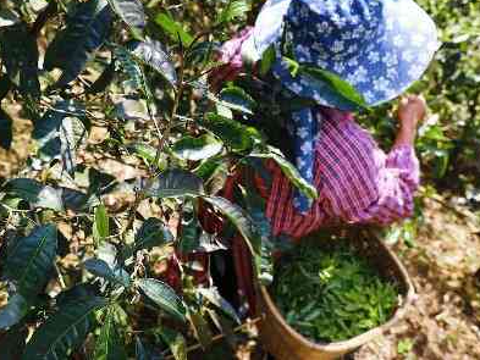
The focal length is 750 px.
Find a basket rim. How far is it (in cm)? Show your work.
Position in the image: (356, 338)
Edges: (287, 331), (413, 286)
Size in pixels = sqrt((413 - 287)^2 + (331 - 286)^2) = 134 px
True size: about 30.5 cm
Distance = focal length * true size / size in pixels = 750 * 30.5 / 134 = 170.7 cm
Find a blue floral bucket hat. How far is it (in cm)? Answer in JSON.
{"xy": [341, 40], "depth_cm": 142.9}
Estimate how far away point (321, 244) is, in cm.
201.6
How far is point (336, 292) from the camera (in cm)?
192.2
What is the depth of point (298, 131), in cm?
149.9
